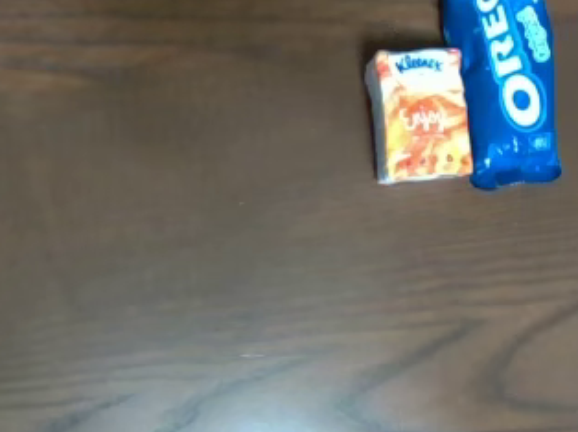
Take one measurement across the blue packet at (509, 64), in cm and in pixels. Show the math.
Real size ≈ 5.1 cm
Opposite edges: (462, 71), (552, 59)
Size in the image = √((552 - 462)² + (71 - 59)²) = 91 px
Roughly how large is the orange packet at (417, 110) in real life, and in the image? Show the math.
Real size ≈ 7.3 cm
Opposite edges: (410, 52), (426, 179)
Size in the image = √((426 - 410)² + (179 - 52)²) = 128 px
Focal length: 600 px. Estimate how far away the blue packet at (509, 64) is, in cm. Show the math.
Depth = focal length × real size / size in the image = 600 × 5.1 / 91 = 33.6 cm
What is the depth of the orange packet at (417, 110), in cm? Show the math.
Depth = focal length × real size / size in the image = 600 × 7.3 / 128 = 34.2 cm
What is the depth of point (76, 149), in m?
0.34
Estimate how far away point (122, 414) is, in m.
0.35
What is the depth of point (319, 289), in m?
0.37
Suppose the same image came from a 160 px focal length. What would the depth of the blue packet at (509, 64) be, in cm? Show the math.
Depth = focal length × real size / size in the image = 160 × 5.1 / 91 = 9.0 cm
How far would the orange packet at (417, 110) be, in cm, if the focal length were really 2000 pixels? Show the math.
Depth = focal length × real size / size in the image = 2000 × 7.3 / 128 = 114.1 cm
